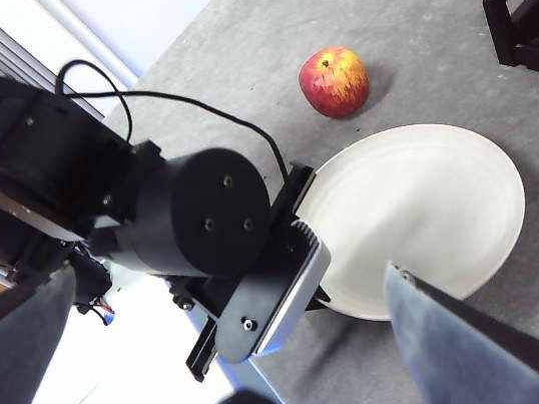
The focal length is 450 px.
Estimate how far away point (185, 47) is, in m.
0.87
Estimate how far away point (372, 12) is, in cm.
59.5
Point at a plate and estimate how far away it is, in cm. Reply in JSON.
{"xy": [423, 213], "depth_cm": 39.9}
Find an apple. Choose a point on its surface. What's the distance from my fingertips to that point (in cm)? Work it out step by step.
Where the fingertips would meet: at (240, 274), depth ≈ 13.4 cm
Apple: at (333, 81), depth ≈ 47.9 cm
Forward = object depth - fingertip depth = 47.9 - 13.4 = 34.5 cm
Right of the fingertips ≈ 9.8 cm
Down from the fingertips ≈ -13.7 cm
Distance = √(forward² + right² + down²) = √(34.5² + 9.8² + (-13.7)²) = 38.4 cm
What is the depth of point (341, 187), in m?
0.47
